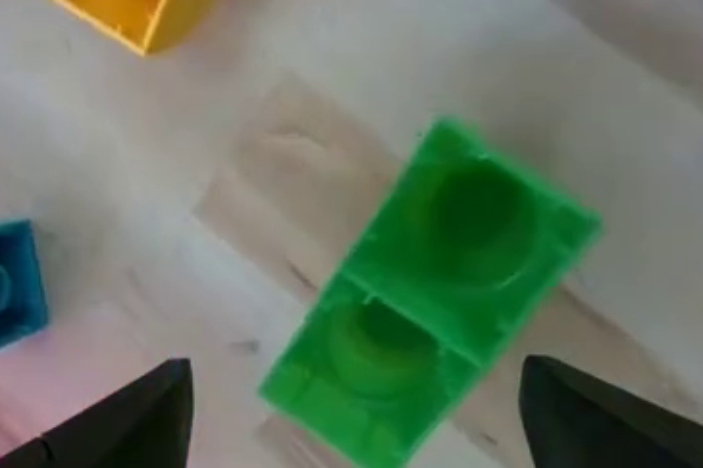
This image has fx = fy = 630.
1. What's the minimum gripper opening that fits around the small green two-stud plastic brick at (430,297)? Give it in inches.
1.2 in
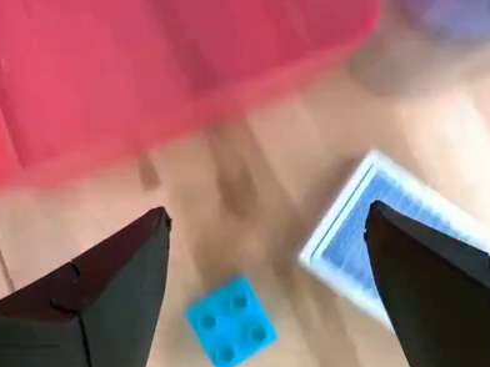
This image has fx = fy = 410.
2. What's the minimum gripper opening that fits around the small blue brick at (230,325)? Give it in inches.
1.3 in
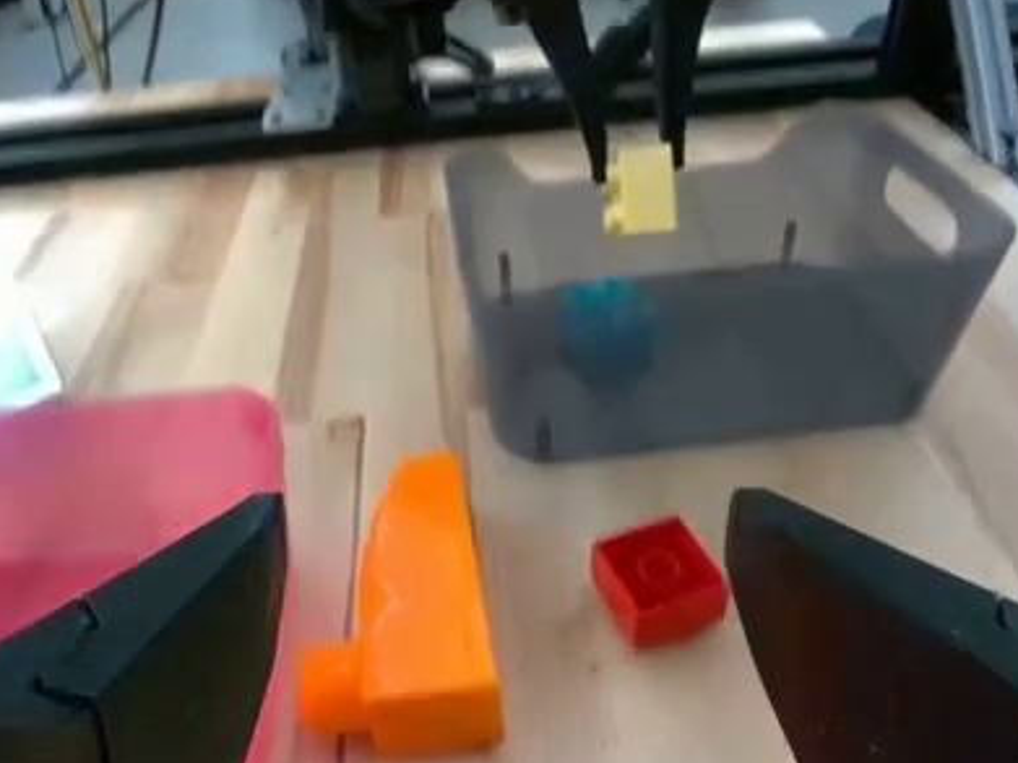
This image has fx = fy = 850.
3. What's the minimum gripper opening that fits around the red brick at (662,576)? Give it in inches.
1.4 in
